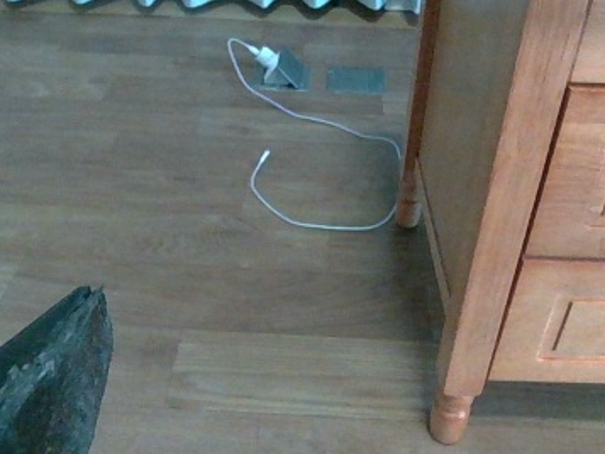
<question>Depth ordering question: the spot at (358, 214) in front of the spot at (156, 141) relative to the camera?
A) No
B) Yes</question>
<answer>B) Yes</answer>
<question>Check if the spot at (417, 380) is closer to camera than the spot at (475, 183).
A) Yes
B) No</question>
<answer>B) No</answer>
<question>Assess if the spot at (548, 114) is at a larger distance from the camera than the spot at (310, 129).
A) No
B) Yes</question>
<answer>A) No</answer>
<question>From where this photo was taken, how far away is the spot at (505, 273)?
A) 240 centimeters
B) 55 centimeters
C) 147 centimeters
D) 90 centimeters</question>
<answer>B) 55 centimeters</answer>
<question>Tell me the distance between the spot at (548, 114) and the spot at (505, 273).
A) 23 centimeters
B) 15 centimeters
C) 10 centimeters
D) 6 centimeters</question>
<answer>B) 15 centimeters</answer>
<question>How far is it from the spot at (358, 214) over to the spot at (310, 129)?
A) 27 centimeters
B) 46 centimeters
C) 127 centimeters
D) 76 centimeters</question>
<answer>A) 27 centimeters</answer>
<question>how far away is the spot at (156, 141) from the spot at (475, 183)
A) 52 centimeters
B) 77 centimeters</question>
<answer>B) 77 centimeters</answer>
